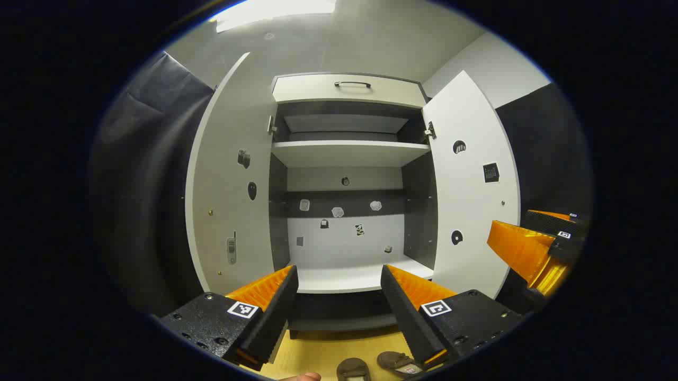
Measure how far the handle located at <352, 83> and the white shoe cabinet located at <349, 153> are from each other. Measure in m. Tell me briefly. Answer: They're about 0.265 m apart.
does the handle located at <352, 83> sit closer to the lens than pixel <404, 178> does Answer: Yes
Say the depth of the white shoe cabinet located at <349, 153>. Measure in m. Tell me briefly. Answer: Around 0.511 m.
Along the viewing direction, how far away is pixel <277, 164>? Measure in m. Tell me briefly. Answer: Approximately 0.530 m.
